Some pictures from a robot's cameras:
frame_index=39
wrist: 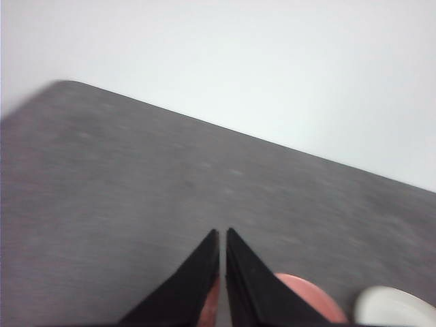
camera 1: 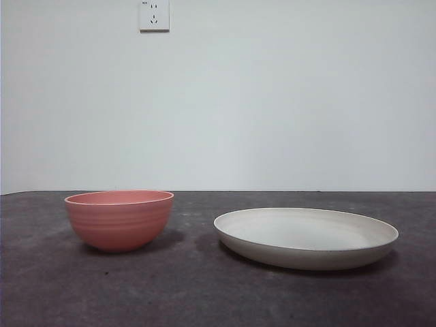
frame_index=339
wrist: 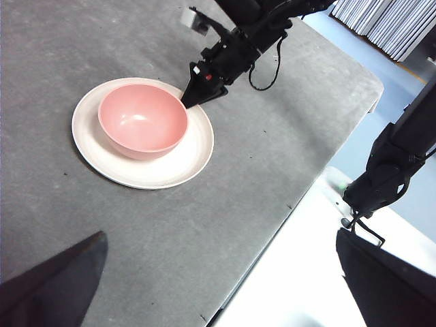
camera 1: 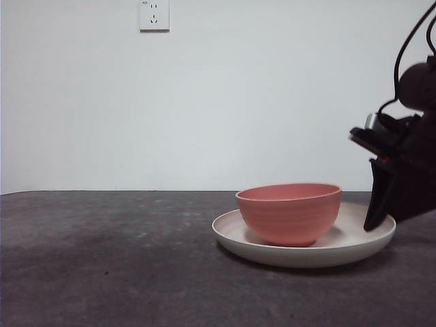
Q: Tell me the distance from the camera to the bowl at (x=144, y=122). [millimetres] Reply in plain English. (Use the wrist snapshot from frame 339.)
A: Close to 482 mm.
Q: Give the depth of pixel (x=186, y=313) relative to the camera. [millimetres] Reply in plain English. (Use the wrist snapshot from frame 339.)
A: That's 354 mm.
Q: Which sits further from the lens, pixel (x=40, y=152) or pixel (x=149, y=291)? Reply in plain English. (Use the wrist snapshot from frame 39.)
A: I'd go with pixel (x=40, y=152).
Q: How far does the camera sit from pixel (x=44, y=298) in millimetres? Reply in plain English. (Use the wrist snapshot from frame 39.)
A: The camera is 322 mm from pixel (x=44, y=298).
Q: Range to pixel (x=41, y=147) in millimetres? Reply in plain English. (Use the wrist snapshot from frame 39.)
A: Estimated at 511 mm.
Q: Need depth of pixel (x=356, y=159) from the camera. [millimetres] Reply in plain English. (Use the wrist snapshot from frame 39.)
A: I'd say 862 mm.
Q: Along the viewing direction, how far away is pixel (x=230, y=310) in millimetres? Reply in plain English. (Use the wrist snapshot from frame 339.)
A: The camera is 375 mm from pixel (x=230, y=310).
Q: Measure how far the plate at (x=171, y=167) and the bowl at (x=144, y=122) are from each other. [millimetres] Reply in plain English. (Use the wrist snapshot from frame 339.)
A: Estimated: 88 mm.
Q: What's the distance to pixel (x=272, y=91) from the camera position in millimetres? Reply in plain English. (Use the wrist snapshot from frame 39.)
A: Pixel (x=272, y=91) sits about 751 mm away.
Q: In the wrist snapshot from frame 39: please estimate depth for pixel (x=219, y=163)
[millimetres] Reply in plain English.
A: Depth: 661 mm.
